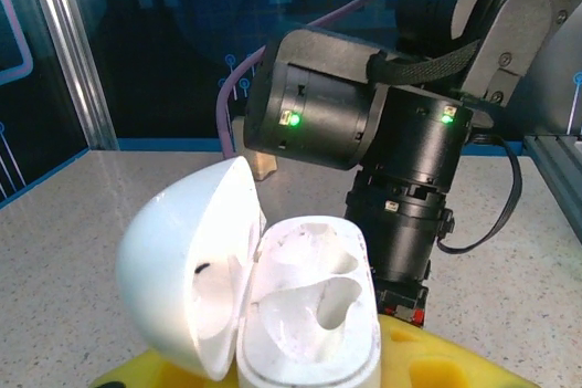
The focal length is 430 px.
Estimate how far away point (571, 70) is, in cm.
59.1
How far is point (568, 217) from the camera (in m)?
0.466
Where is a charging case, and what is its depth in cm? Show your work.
Position in the image: (214, 289)
Edges: (148, 202), (379, 387)
Size in pixels = sqrt((379 - 148)^2 + (387 - 202)^2) = 296 px
Actual size ≈ 4.0 cm
Depth = focal length * actual size / size in pixels = 430 * 4.0 / 296 = 5.8 cm
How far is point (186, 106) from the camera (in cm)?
74.8
